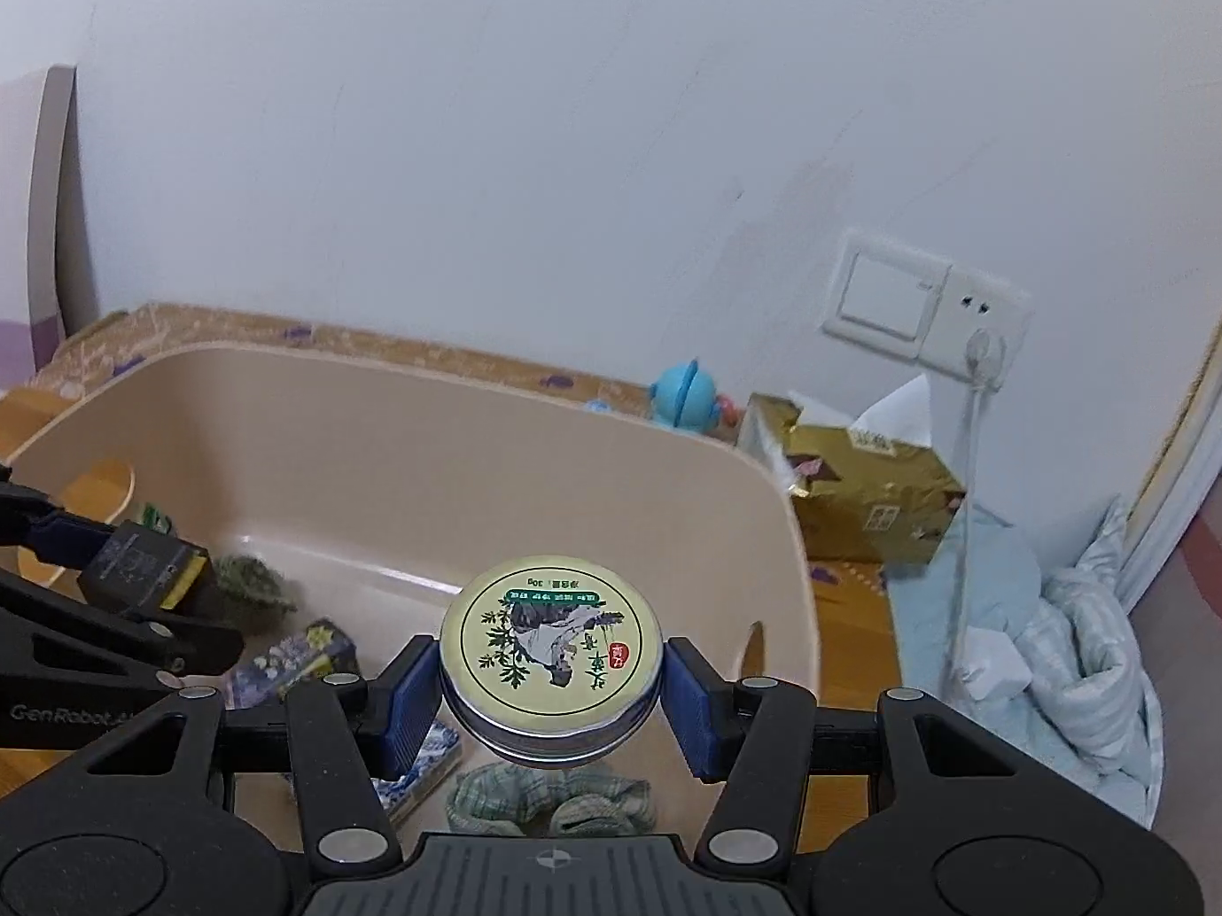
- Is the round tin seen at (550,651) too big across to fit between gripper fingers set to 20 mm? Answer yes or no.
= yes
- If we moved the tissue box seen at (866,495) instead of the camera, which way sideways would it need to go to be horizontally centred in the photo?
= left
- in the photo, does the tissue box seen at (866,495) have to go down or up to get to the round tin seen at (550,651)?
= down
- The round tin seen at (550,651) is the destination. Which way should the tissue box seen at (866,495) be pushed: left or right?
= left
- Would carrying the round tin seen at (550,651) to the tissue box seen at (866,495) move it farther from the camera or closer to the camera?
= farther
